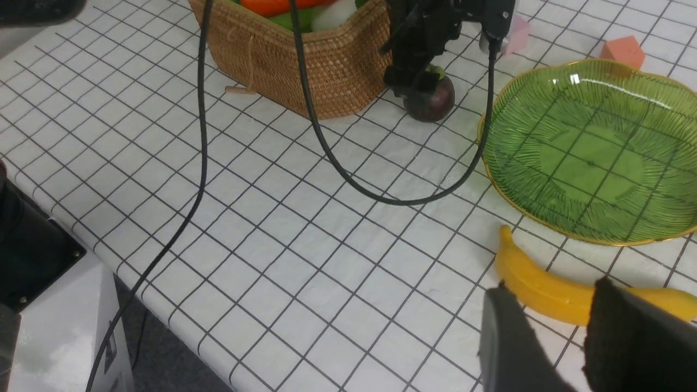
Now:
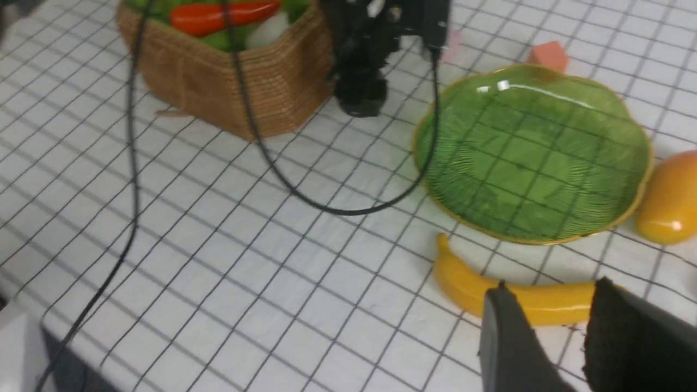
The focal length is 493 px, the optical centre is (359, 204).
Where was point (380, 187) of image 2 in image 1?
[443, 175]
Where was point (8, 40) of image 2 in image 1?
[85, 13]
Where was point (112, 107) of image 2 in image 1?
[182, 80]
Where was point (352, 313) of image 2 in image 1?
[410, 295]
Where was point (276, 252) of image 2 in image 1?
[337, 229]
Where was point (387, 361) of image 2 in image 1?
[444, 346]
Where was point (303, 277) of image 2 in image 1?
[362, 255]
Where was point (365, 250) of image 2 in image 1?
[425, 235]
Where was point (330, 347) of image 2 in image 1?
[388, 326]
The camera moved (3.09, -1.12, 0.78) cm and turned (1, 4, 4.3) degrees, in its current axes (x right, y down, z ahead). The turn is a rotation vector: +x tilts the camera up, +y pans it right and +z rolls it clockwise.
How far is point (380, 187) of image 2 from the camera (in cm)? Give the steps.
In image 1: (443, 175)
Lens distortion: small
Without the rotation = (443, 175) rotated by (-1, -4, -4.3) degrees = (406, 179)
Disparity in x = 406 - 380 = 26 px
Pixels from centre = 406 - 359 = 47 px
Depth = (focal length × move right - pixels from centre × move ahead) / disparity = (493 × 3.09 - 47 × 0.78) / 26 = (1523.37 - 36.66) / 26 = 1486.71 / 26 = 57.2 cm
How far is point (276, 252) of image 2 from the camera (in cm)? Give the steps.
In image 1: (337, 229)
Lens distortion: small
Without the rotation = (337, 229) rotated by (-1, -4, -4.3) degrees = (305, 241)
Disparity in x = 305 - 276 = 29 px
Pixels from centre = 305 - 359 = -54 px
Depth = (focal length × move right - pixels from centre × move ahead) / disparity = (493 × 3.09 - (-54) × 0.78) / 29 = (1523.37 - (-42.12)) / 29 = 1565.49 / 29 = 54.0 cm
